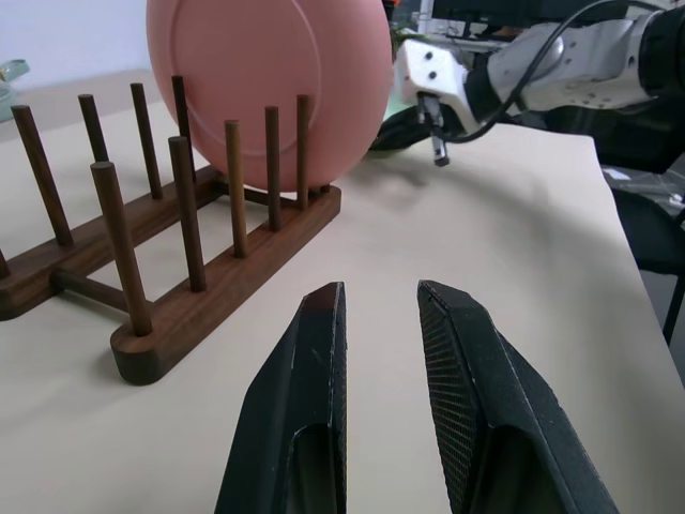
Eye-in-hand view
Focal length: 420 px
Q: Compare the depth of the spot at pixel (564, 50) and the spot at pixel (319, 268); which is closer to the camera?
A: spot at pixel (319, 268)
Q: Give me the depth of the spot at pixel (444, 332). Use centimetres. Just the number.
A: 7.8
Q: depth from camera for the spot at pixel (495, 286)
Use centimetres. Just the number.
A: 28.4
Q: Quick sanity check: the spot at pixel (240, 89) more than 10 cm out from the camera?
A: yes
